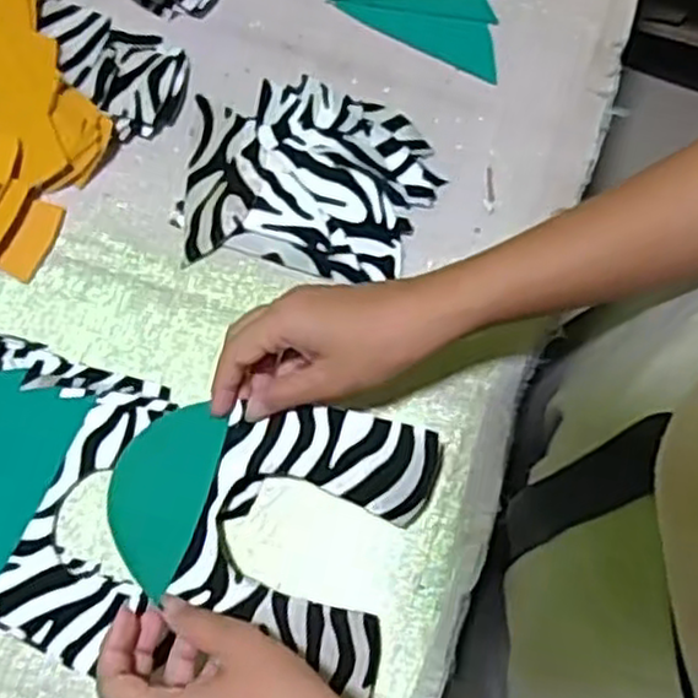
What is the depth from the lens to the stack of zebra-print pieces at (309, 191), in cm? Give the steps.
Opposite edges: (184, 181), (445, 181)
Physical span parallel to the image plane: about 16.4 cm
Span in the image = 445 - 184 = 261 px
Focal length: about 860 px
Distance = focal length * physical span / span in the image = 860 * 16.4 / 261 = 54.0 cm
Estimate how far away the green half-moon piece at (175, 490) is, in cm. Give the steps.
Opposite edges: (206, 404), (149, 597)
Physical span parallel to the image plane: about 10.7 cm
Span in the image = sqrt((206 - 149)^2 + (597 - 404)^2) = 201 px
Distance = focal length * physical span / span in the image = 860 * 10.7 / 201 = 45.8 cm
